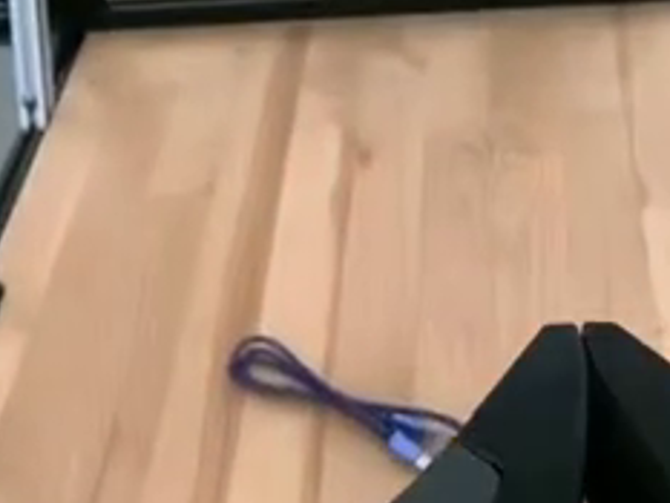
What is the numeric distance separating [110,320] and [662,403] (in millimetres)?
532

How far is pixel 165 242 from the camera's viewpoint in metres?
0.62

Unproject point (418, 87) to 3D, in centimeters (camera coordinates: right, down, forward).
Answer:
(6.2, -11.8, 66.6)

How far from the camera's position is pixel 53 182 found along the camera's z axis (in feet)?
2.20

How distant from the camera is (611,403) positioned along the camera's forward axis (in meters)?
0.08

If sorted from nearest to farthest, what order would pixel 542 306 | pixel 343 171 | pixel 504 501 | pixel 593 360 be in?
pixel 504 501
pixel 593 360
pixel 542 306
pixel 343 171

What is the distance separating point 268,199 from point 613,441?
55.0cm

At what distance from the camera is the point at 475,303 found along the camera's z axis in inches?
21.40

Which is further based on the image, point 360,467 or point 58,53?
point 58,53

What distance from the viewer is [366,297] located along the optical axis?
22.10 inches

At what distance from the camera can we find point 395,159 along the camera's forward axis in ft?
2.06

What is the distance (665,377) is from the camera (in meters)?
0.09

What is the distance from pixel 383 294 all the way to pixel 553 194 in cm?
12.8

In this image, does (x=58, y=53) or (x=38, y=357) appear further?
(x=58, y=53)

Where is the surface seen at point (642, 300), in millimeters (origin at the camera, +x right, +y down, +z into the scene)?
(179, 29, 523)

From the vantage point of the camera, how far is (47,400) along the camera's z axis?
0.56m

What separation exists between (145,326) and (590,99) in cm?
32.9

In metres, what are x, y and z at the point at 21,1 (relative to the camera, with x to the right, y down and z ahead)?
(-0.219, -0.180, 0.698)

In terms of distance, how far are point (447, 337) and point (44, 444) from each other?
0.23 m

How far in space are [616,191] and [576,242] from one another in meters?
0.05

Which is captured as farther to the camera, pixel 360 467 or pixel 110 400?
pixel 110 400

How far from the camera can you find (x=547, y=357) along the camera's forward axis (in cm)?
9.1

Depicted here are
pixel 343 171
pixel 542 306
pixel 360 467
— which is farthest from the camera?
pixel 343 171
